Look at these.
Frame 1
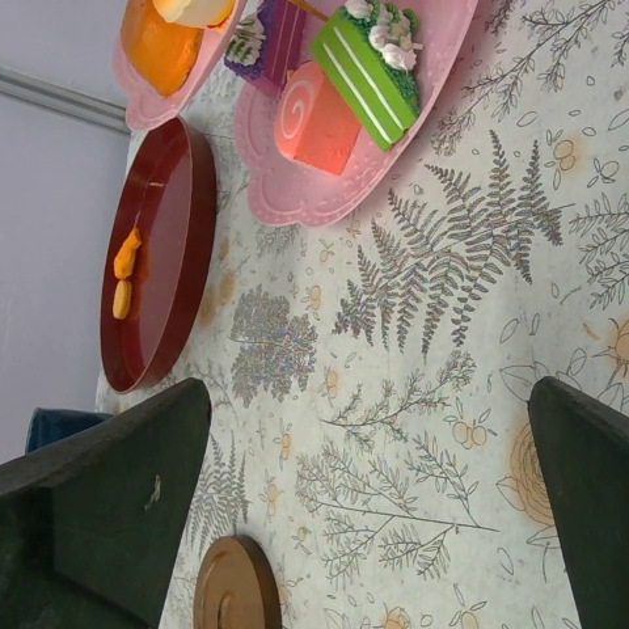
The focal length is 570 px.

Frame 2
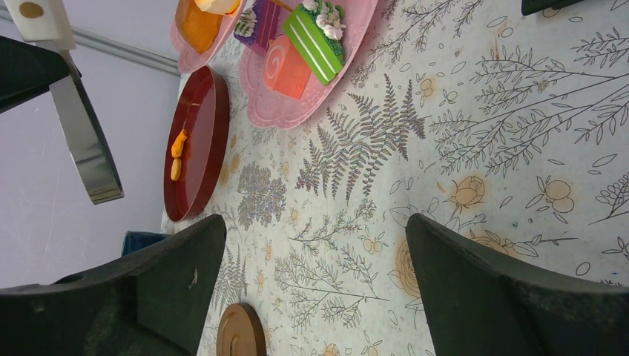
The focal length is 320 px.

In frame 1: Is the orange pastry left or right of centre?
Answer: Left
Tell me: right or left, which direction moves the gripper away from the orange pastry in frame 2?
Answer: Right
